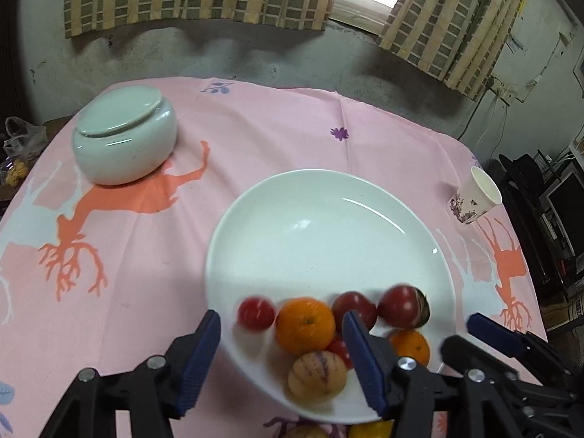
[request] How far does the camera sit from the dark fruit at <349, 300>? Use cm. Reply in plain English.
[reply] In camera coordinates, the dark fruit at <349, 300> has a depth of 19.2 cm.
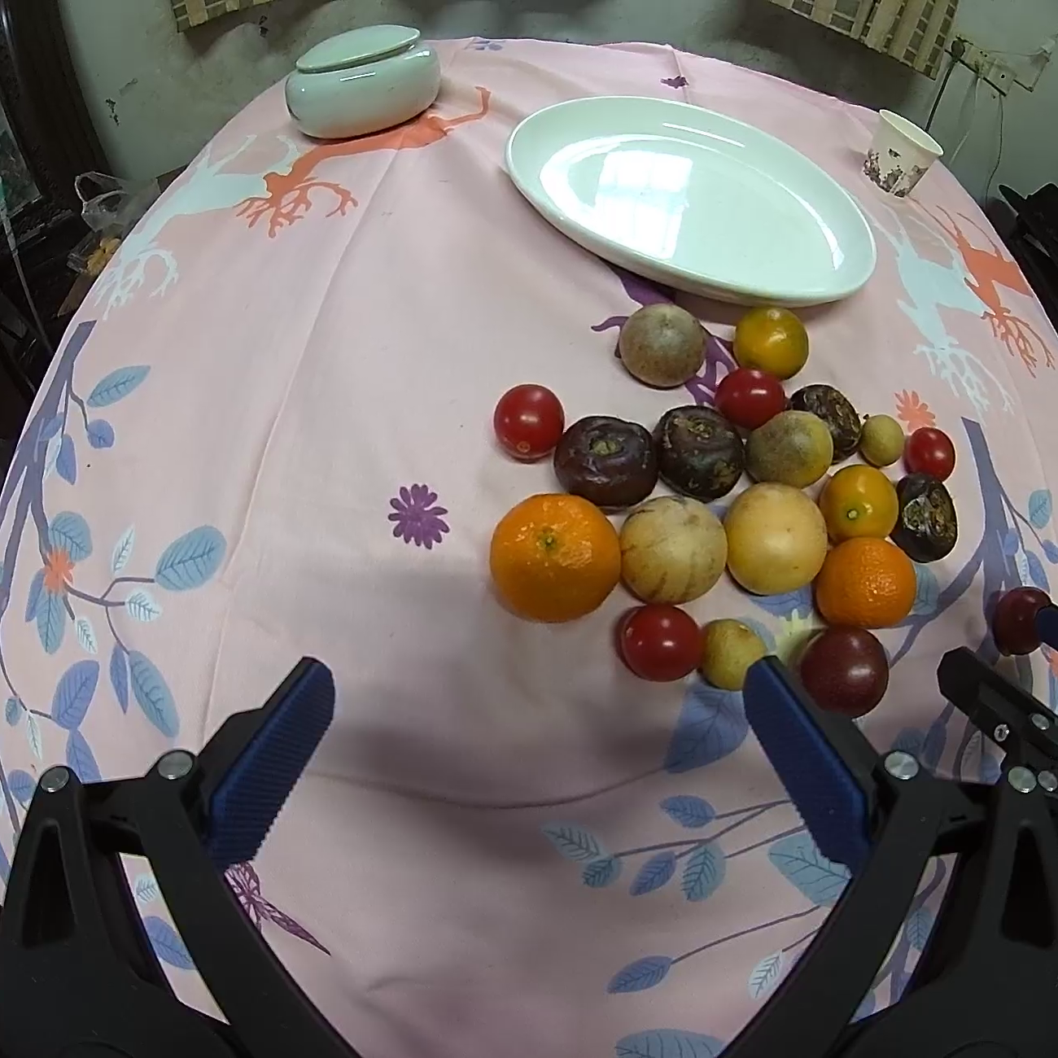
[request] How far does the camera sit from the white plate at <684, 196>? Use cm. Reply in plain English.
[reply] In camera coordinates, the white plate at <684, 196> has a depth of 28.3 cm.
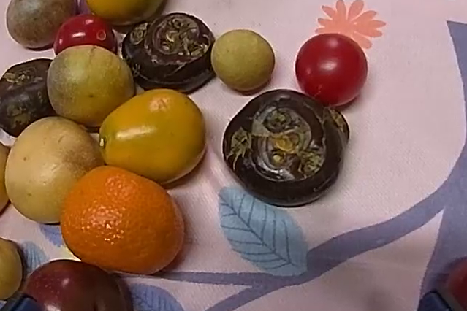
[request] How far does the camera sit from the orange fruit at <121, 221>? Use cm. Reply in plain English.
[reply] In camera coordinates, the orange fruit at <121, 221> has a depth of 14.7 cm.
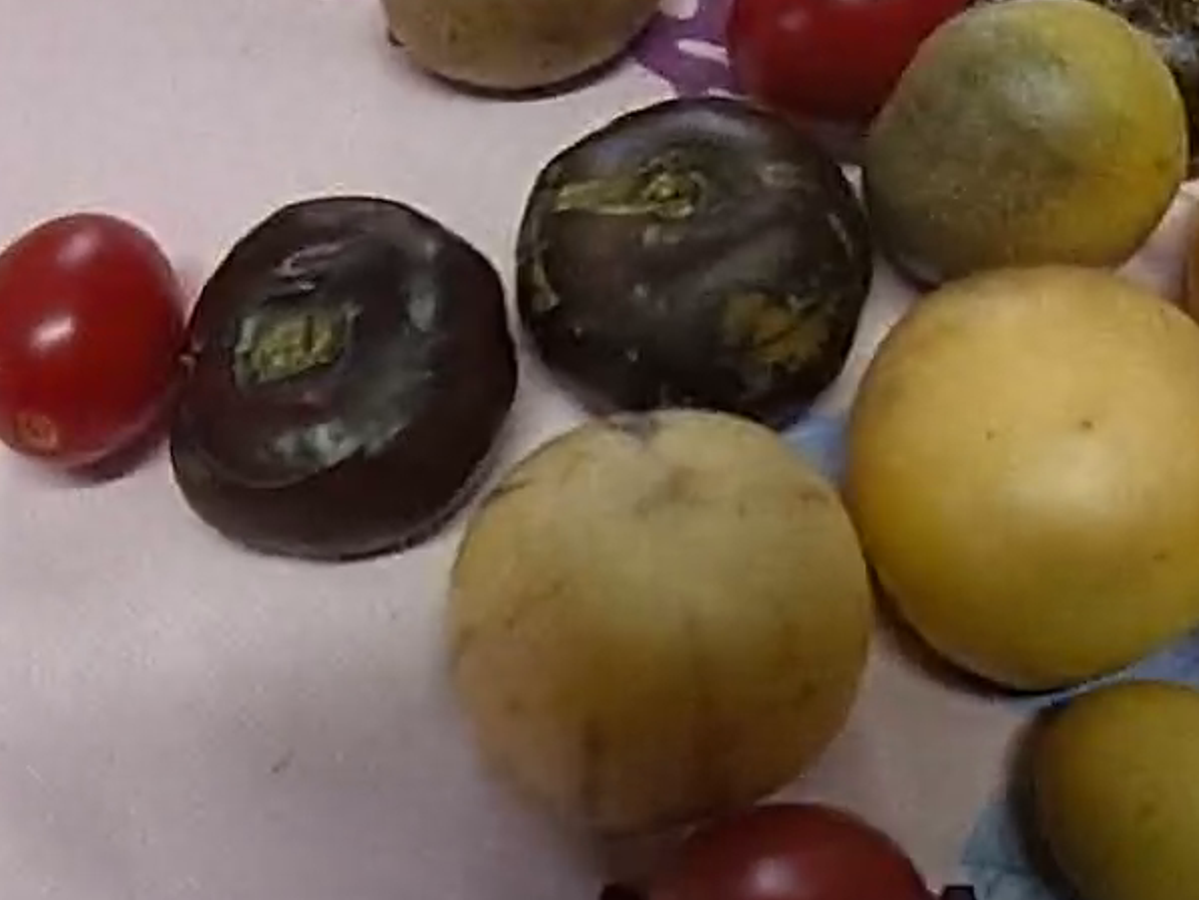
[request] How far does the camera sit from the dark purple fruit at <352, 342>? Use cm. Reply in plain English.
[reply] In camera coordinates, the dark purple fruit at <352, 342> has a depth of 12.6 cm.
